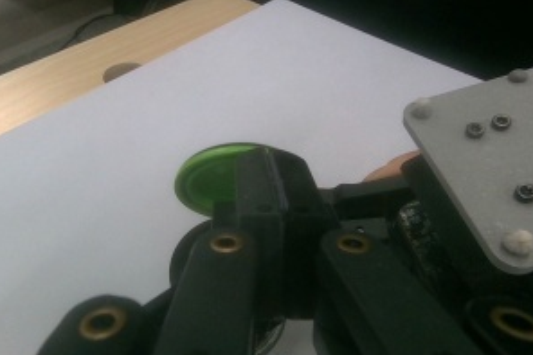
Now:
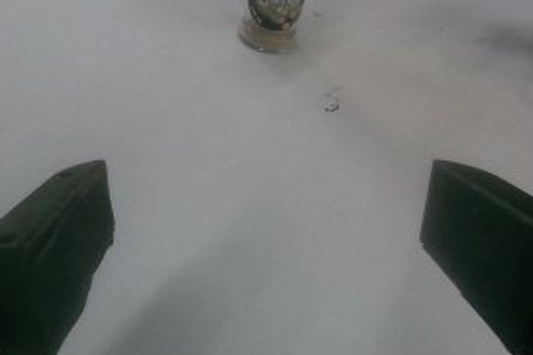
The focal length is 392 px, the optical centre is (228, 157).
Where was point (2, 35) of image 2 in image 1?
out of view
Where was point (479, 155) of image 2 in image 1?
out of view
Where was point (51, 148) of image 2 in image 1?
out of view
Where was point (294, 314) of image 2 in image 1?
out of view
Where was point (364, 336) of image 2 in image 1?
out of view
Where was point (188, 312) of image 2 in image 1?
out of view
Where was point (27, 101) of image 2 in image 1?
out of view
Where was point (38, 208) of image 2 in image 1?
on the gripper
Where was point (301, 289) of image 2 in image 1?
out of view
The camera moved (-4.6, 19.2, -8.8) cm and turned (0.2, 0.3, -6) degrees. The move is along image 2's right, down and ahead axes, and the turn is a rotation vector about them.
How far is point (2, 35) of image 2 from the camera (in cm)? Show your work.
Match in image 1: out of view, so can't triangulate
Depth by eye ≈ 23.3 cm
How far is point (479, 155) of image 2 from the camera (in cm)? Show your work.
Match in image 1: out of view, so can't triangulate
Depth by eye ≈ 23.8 cm
